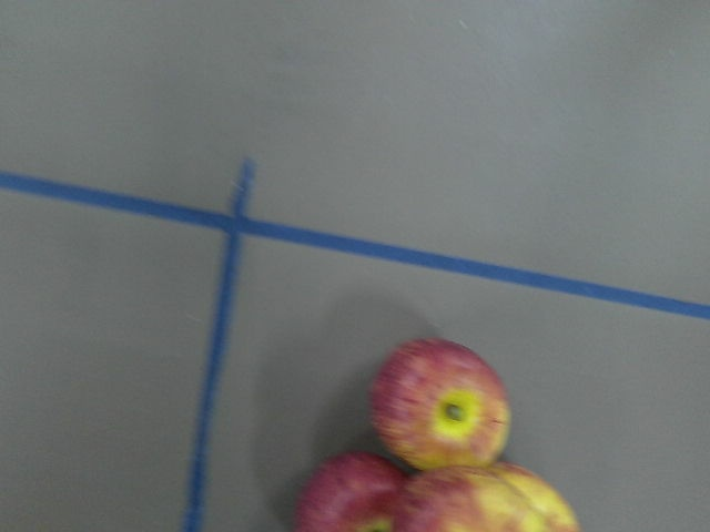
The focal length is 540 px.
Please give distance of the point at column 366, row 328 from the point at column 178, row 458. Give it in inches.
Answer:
5.0 inches
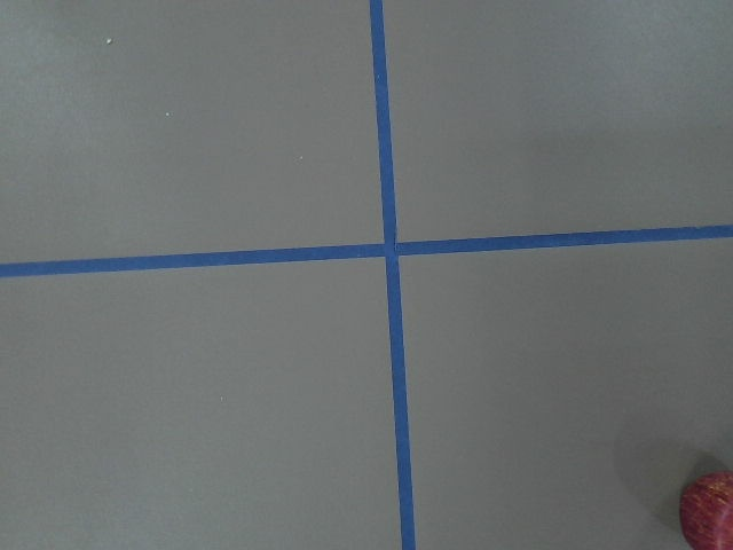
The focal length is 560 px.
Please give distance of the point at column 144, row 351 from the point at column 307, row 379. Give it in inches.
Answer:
4.9 inches
